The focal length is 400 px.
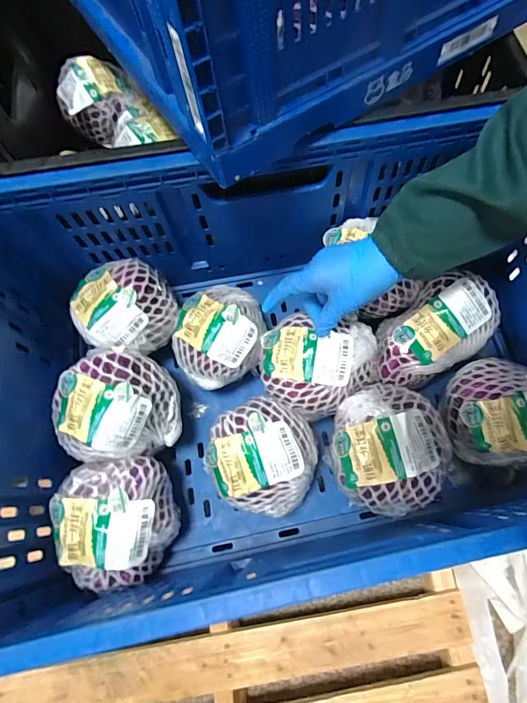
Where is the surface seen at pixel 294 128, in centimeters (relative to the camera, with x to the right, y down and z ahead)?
(3.1, -20.2, 36.3)

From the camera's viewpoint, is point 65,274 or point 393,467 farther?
point 65,274

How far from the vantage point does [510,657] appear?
0.824 m

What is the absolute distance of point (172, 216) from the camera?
0.462 meters

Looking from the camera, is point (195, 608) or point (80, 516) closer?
point (195, 608)

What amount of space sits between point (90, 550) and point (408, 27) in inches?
22.20

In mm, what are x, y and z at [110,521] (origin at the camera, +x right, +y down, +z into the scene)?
(-142, 162, 397)

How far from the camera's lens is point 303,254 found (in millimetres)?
571

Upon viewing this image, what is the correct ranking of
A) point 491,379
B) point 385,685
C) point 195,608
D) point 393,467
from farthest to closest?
point 385,685 → point 491,379 → point 393,467 → point 195,608

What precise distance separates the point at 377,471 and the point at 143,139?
1.436 ft

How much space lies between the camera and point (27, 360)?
45.2 centimetres

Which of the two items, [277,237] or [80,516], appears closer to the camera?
[80,516]

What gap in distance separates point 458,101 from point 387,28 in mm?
110

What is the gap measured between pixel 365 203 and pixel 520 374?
27.1cm

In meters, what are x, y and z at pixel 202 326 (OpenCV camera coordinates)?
(-0.064, -0.027, 0.458)

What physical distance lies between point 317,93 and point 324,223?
0.175 m

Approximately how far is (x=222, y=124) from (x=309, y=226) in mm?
217

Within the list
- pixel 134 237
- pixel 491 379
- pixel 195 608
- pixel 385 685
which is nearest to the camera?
pixel 195 608

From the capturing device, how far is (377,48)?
14.01 inches

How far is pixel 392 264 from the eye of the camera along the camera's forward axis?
14.25 inches

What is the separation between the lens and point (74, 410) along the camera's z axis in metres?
0.424

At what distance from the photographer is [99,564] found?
0.387 m

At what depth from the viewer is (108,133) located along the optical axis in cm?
63.8
